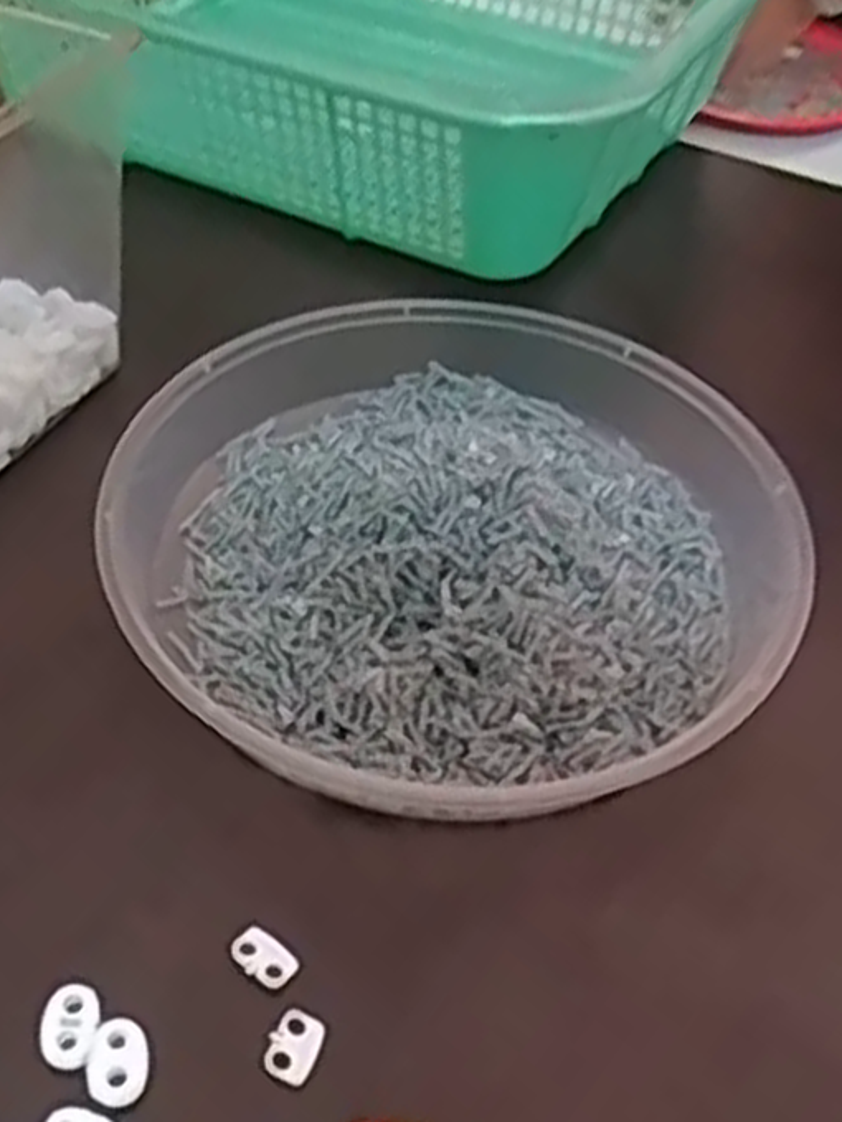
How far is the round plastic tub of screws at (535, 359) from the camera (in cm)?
44.7
